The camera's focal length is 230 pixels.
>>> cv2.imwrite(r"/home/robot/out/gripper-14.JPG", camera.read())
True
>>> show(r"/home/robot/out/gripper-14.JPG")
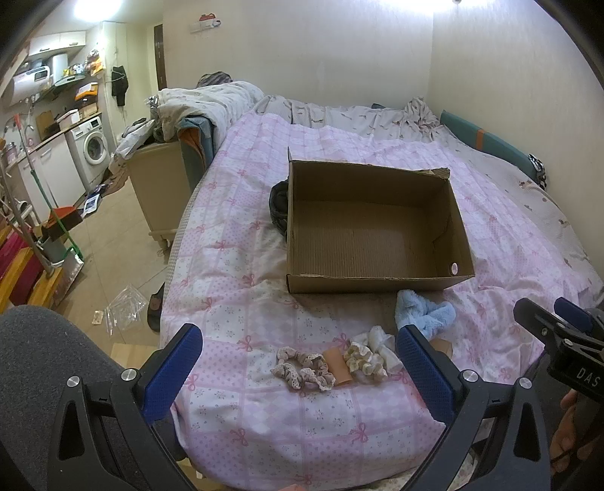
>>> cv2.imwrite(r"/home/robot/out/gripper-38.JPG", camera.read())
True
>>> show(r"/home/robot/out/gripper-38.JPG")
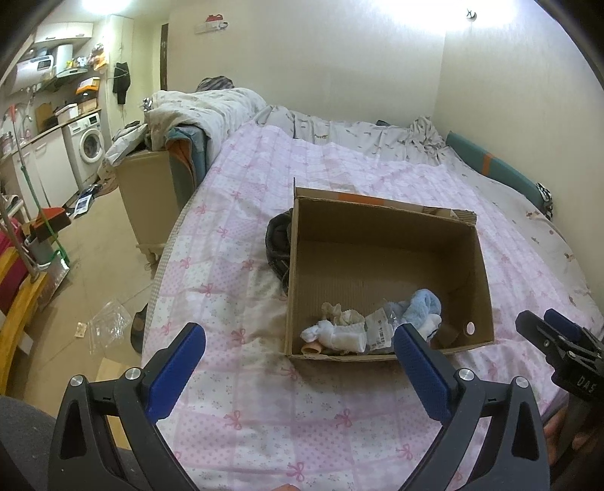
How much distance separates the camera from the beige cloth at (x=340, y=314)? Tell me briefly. Depth: 0.298 m.
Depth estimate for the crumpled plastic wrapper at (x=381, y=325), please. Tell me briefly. Close to 0.279 m.
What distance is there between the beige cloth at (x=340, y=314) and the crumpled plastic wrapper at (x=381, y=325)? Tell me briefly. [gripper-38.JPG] Around 0.058 m.
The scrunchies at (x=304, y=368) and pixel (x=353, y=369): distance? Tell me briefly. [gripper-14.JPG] That's roughly 0.058 m.
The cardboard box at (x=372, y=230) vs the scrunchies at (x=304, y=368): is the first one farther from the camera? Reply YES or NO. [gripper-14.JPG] YES
